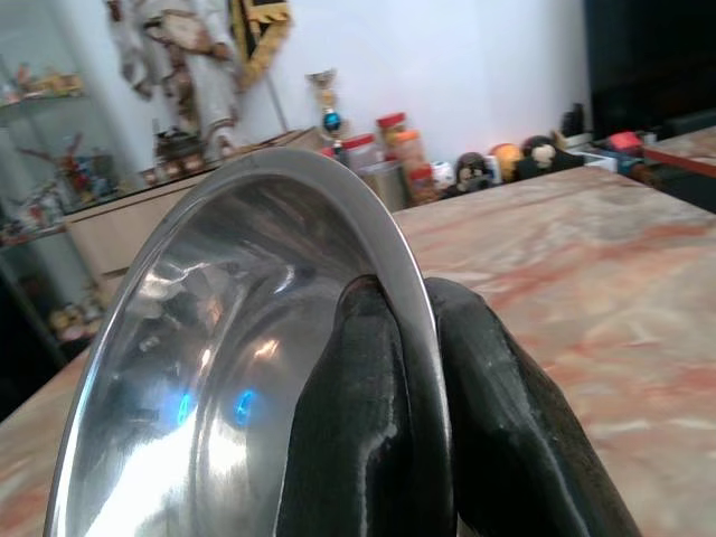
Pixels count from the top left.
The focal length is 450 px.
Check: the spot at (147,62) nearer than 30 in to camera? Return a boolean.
False
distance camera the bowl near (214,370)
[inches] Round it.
7 in
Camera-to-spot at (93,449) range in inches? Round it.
6 in
